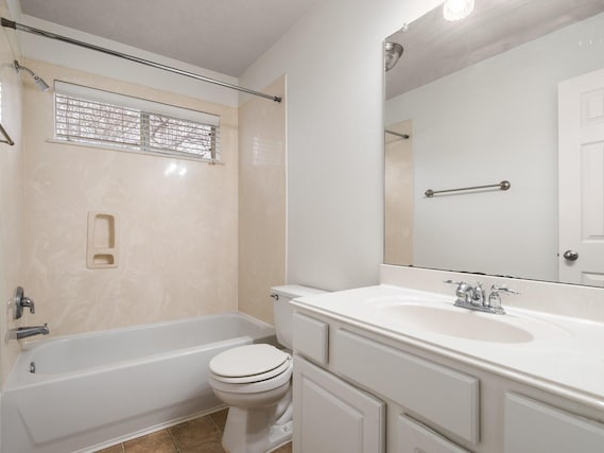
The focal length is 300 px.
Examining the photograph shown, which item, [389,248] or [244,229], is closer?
[389,248]

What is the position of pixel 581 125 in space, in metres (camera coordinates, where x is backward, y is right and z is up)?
(-0.93, 0.83, 0.30)

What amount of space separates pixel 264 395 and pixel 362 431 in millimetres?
678

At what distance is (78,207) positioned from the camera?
6.50ft

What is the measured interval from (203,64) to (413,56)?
1810 millimetres

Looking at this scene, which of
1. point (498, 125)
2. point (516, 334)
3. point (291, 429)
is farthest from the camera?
point (291, 429)

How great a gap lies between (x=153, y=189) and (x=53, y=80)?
35.8 inches

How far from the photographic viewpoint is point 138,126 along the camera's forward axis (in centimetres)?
222

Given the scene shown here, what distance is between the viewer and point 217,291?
2.57m

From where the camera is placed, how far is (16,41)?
5.47ft

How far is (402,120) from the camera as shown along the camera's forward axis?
4.58ft

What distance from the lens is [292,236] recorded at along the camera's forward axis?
2.05m

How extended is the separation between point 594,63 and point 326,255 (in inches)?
50.9

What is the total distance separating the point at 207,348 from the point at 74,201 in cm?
134

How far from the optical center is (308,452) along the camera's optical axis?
1067mm

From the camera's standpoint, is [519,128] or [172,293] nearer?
[519,128]

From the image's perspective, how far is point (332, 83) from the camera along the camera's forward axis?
171cm

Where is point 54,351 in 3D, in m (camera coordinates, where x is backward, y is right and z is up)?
(-1.82, -1.56, -0.79)

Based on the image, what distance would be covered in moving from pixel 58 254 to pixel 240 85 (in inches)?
77.4

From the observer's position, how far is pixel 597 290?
884mm

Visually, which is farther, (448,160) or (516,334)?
(448,160)

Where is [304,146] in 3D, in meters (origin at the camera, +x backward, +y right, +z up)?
(-1.93, 0.01, 0.51)

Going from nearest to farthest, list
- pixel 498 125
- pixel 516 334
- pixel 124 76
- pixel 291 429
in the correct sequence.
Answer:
pixel 516 334
pixel 498 125
pixel 291 429
pixel 124 76
